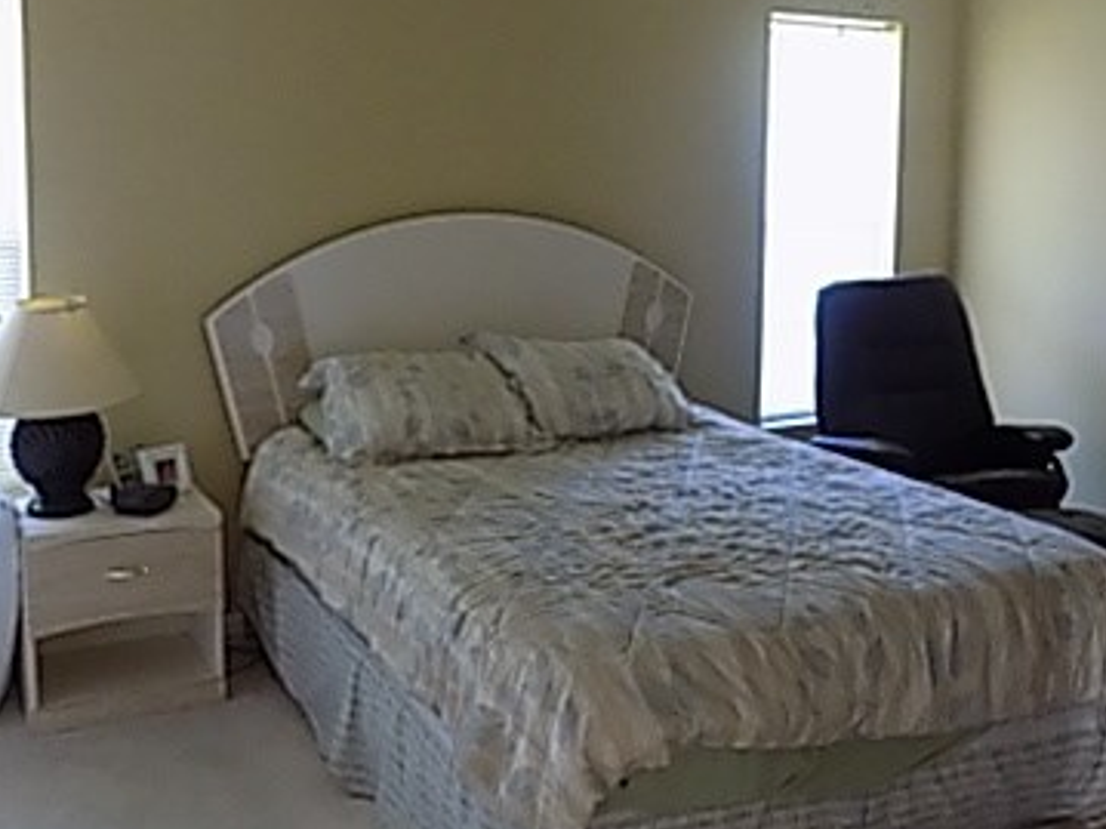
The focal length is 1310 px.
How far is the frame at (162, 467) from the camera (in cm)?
387.3
